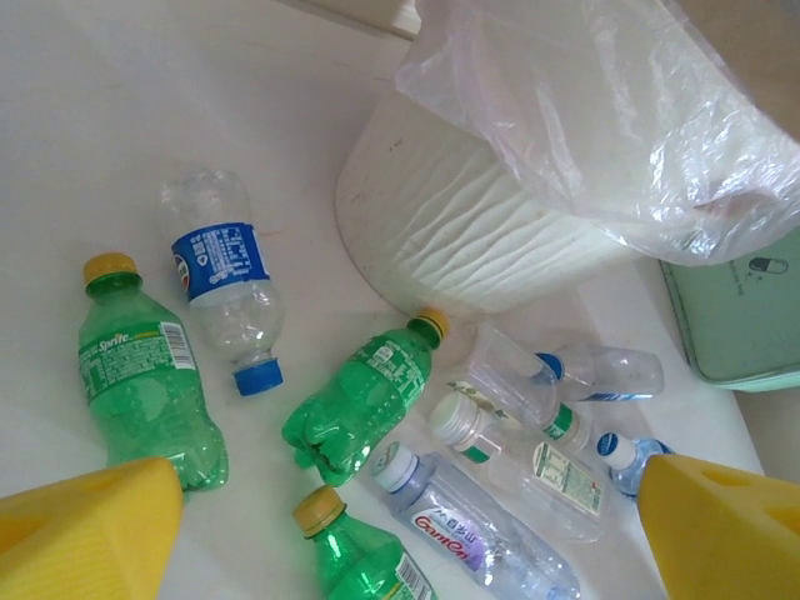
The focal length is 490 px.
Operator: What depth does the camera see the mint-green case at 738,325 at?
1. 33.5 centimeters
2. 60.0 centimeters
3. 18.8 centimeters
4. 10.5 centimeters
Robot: 2. 60.0 centimeters
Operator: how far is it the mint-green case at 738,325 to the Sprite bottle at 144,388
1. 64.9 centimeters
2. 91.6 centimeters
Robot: 1. 64.9 centimeters
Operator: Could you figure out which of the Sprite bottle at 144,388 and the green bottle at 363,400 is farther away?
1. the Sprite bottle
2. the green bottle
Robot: 2. the green bottle
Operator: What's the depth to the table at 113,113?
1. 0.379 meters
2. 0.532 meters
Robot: 1. 0.379 meters
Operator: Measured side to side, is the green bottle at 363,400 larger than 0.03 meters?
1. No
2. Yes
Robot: 2. Yes
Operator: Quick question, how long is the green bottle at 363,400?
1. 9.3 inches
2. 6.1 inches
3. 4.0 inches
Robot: 2. 6.1 inches
